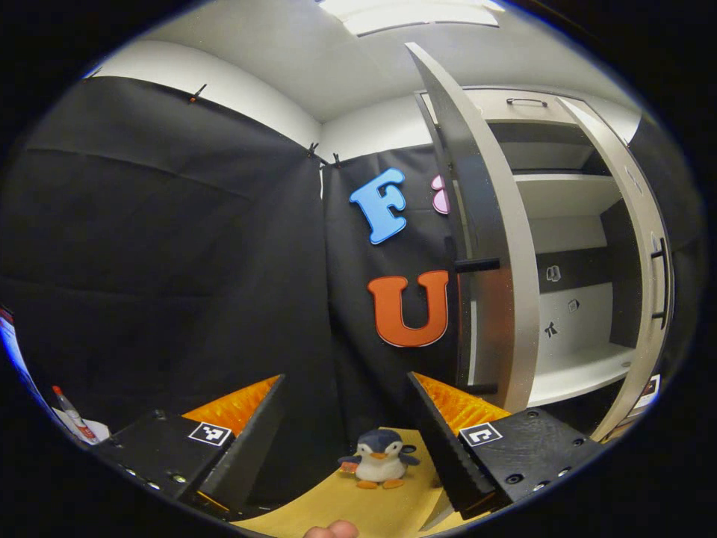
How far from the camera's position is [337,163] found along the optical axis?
41.95 inches

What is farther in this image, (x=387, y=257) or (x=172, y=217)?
(x=387, y=257)

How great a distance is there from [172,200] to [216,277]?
0.265 metres

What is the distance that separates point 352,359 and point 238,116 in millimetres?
1172

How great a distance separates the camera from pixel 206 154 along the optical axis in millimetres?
516

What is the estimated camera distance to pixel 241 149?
2.079 ft

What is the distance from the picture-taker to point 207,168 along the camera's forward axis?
1.728 feet

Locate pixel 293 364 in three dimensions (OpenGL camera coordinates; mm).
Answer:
(-219, -371, -737)

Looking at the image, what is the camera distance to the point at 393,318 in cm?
91.7

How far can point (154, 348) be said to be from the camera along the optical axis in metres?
0.372

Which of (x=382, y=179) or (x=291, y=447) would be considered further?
(x=382, y=179)

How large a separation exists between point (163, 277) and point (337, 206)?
775 millimetres

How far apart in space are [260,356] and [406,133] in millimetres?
1606

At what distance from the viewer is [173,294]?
0.445 meters

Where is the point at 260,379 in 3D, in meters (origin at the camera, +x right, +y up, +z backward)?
(-0.296, -0.383, -0.610)

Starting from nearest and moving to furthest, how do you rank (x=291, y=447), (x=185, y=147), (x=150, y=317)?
(x=150, y=317) < (x=185, y=147) < (x=291, y=447)

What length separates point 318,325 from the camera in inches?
34.90
